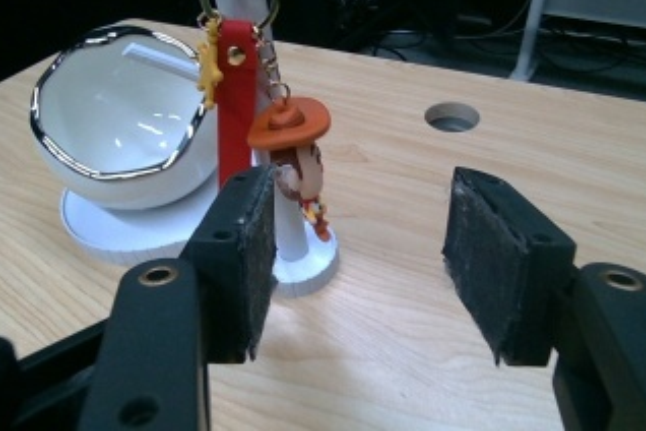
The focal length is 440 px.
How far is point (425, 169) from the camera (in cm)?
35.9
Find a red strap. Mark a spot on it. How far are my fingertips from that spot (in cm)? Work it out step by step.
Where the fingertips would meet: pixel (361, 212), depth ≈ 11.2 cm
Red strap: pixel (236, 90), depth ≈ 18.4 cm
Forward = object depth - fingertip depth = 18.4 - 11.2 = 7.2 cm
Right of the fingertips ≈ -4.6 cm
Down from the fingertips ≈ -4.7 cm
Distance = sqrt(forward^2 + right^2 + down^2) = sqrt(7.2^2 + (-4.6)^2 + (-4.7)^2) = 9.8 cm
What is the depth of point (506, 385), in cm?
22.8
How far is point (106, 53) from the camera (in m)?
0.311
